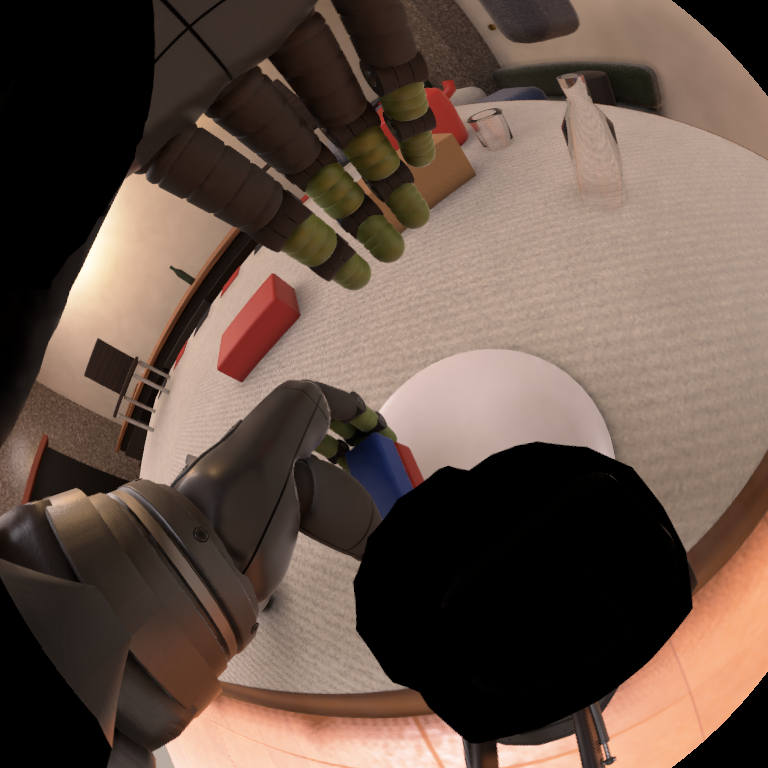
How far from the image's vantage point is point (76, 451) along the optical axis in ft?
8.30

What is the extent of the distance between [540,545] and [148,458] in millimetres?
1893

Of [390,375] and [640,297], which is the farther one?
[390,375]

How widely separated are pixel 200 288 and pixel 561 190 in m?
2.59

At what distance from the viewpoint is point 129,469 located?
3.29m

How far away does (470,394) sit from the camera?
292mm

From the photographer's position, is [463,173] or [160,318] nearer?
[463,173]

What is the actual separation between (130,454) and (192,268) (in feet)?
8.52

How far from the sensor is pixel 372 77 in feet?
0.14

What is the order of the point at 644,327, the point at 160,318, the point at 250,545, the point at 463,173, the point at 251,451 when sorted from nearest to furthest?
the point at 250,545, the point at 251,451, the point at 644,327, the point at 463,173, the point at 160,318

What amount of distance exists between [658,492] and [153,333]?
4415 millimetres

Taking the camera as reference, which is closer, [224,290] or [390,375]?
[390,375]

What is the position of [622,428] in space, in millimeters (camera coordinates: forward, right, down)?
(186, 204, 38)

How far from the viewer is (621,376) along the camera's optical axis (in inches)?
7.93

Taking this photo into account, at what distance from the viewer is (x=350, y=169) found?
1.06m

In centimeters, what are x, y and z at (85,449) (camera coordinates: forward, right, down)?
(270.1, -467.0, 102.5)

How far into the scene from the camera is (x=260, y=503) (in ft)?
0.23

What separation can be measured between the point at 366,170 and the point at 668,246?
372 mm

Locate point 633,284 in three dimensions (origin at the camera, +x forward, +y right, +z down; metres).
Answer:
(0.216, 0.269, -0.107)

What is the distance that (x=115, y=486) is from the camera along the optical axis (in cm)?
280.6

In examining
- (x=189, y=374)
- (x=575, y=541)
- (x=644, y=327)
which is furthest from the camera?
(x=189, y=374)

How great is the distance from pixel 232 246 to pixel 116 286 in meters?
2.11

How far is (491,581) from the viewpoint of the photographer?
17mm
